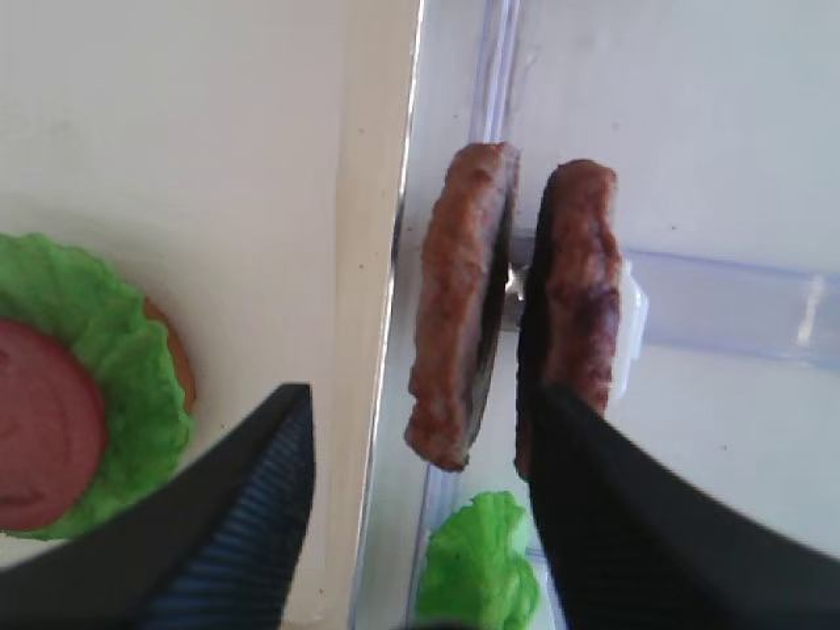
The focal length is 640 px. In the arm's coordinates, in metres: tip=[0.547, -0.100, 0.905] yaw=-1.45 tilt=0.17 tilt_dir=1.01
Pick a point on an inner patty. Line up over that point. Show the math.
Inner patty: pixel (460, 307)
Spot straight below the gripper: (436, 371)
Error right in the picture: about 0.005 m
Error up in the picture: about 0.017 m
Picture right, in the arm's axes = (cos(yaw), sin(yaw)) = (cos(-1.45), sin(-1.45)) = (0.121, -0.993)
Picture up, in the arm's axes = (-sin(yaw), cos(yaw)) = (0.993, 0.121)
Move = error right * picture right + error up * picture up = 0.005 * (0.121, -0.993) + 0.017 * (0.993, 0.121) = (0.017, -0.003) m
Target = tip + move = (0.547, -0.100) + (0.017, -0.003) = (0.564, -0.103) m
Length of the move = sqrt(0.017^2 + (-0.003)^2) = 0.017 m
Already lined up (within 0.02 m)? 0.017 < 0.02, so yes
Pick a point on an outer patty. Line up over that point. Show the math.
Outer patty: pixel (576, 302)
Spot straight below the gripper: (436, 371)
Error right in the picture: about 0.031 m
Error up in the picture: about 0.019 m
Picture right, in the arm's axes = (cos(yaw), sin(yaw)) = (cos(-1.45), sin(-1.45)) = (0.121, -0.993)
Picture up, in the arm's axes = (-sin(yaw), cos(yaw)) = (0.993, 0.121)
Move = error right * picture right + error up * picture up = 0.031 * (0.121, -0.993) + 0.019 * (0.993, 0.121) = (0.023, -0.028) m
Target = tip + move = (0.547, -0.100) + (0.023, -0.028) = (0.570, -0.128) m
Length of the move = sqrt(0.023^2 + (-0.028)^2) = 0.036 m
Already lined up (within 0.02 m)? 0.036 >= 0.02, so no
